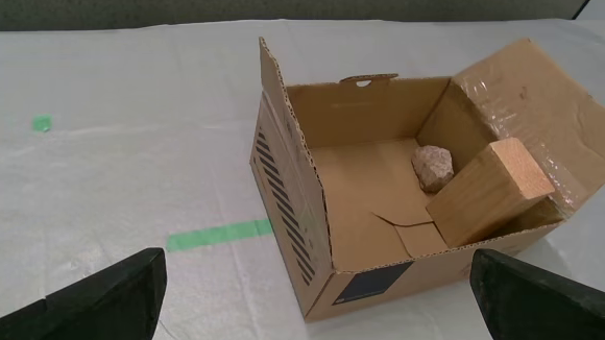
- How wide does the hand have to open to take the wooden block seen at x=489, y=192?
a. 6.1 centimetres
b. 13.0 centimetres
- a. 6.1 centimetres
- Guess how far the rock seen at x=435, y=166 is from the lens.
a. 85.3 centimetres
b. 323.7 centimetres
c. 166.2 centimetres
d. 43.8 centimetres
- d. 43.8 centimetres
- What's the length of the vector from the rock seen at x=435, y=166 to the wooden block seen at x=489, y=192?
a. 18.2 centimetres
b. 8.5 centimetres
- b. 8.5 centimetres
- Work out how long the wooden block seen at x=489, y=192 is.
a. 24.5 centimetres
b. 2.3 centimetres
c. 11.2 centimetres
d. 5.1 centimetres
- c. 11.2 centimetres
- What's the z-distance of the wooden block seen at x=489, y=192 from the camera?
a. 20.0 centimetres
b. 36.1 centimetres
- b. 36.1 centimetres
